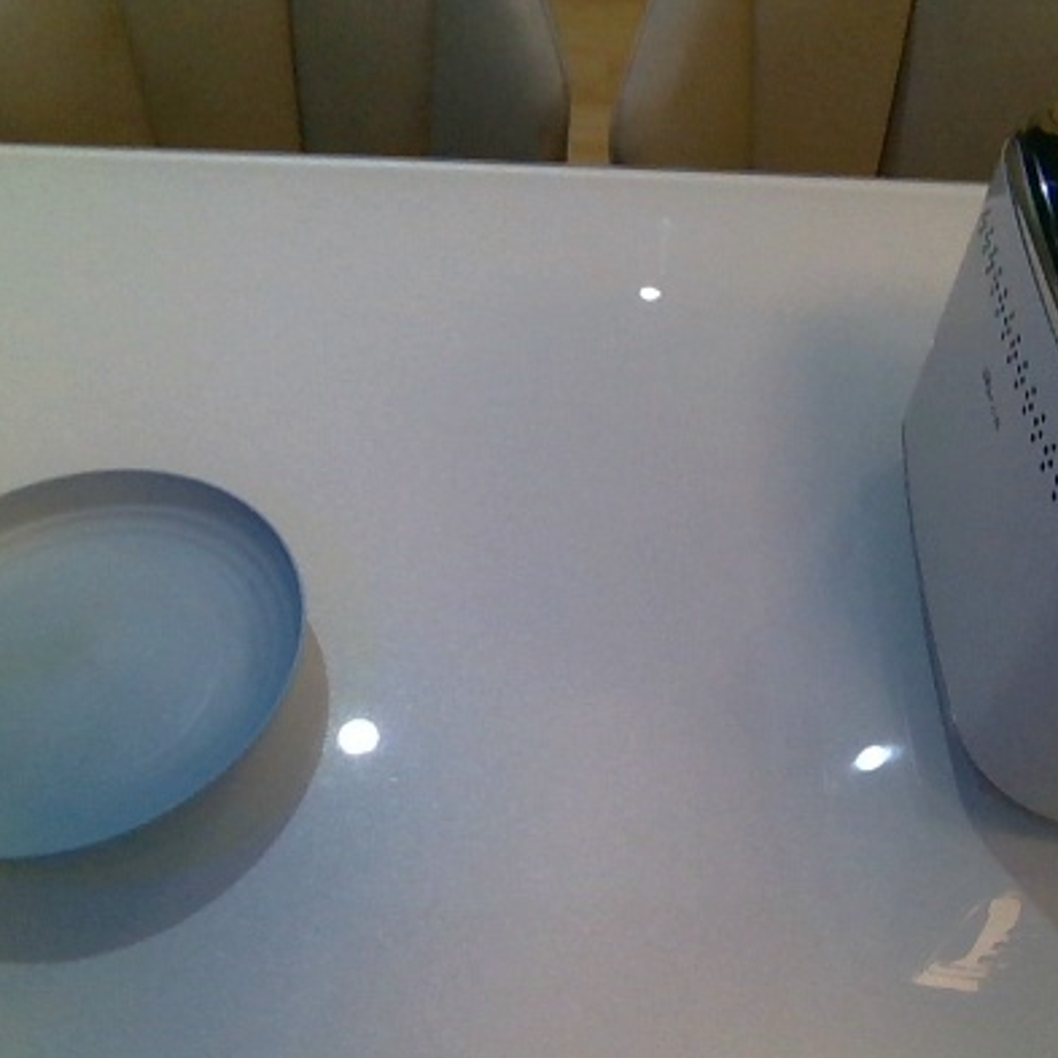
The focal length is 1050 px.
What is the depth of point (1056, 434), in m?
0.346
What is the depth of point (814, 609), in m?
0.521
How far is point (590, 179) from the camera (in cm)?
82.4
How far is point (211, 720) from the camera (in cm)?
45.5
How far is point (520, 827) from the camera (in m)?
0.433
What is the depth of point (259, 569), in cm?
50.1
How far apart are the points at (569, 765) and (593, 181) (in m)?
0.530
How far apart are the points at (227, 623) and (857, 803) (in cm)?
40.9
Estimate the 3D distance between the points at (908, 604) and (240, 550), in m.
0.321
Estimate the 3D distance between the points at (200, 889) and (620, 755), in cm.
18.5
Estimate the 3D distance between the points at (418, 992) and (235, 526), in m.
0.239
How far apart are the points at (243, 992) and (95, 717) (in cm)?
13.7
